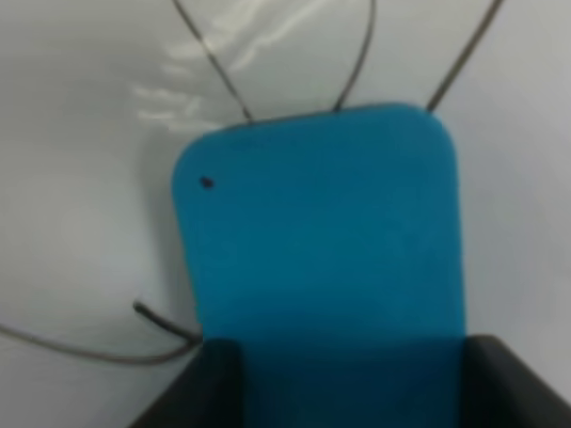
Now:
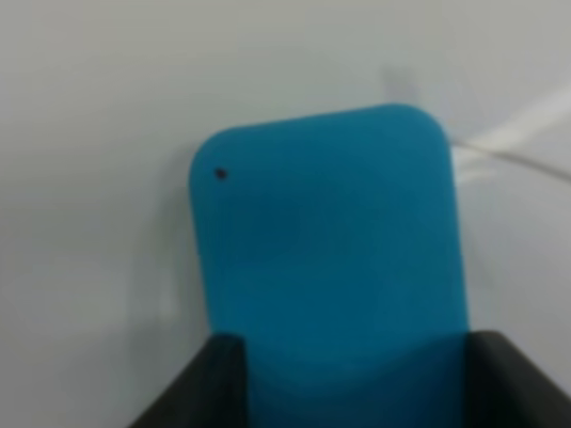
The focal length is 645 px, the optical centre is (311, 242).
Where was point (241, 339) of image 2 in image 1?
moved
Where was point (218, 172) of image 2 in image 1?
moved
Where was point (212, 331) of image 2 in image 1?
moved
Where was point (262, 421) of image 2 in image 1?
moved
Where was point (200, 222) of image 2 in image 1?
moved
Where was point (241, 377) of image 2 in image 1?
on the gripper
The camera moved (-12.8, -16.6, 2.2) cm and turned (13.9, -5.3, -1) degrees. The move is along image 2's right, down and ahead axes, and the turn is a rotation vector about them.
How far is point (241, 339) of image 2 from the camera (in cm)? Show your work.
In image 1: it moved, so can't triangulate
Estimated depth ≈ 11.9 cm
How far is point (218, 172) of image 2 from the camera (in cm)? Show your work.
In image 1: it moved, so can't triangulate
Estimated depth ≈ 11.9 cm
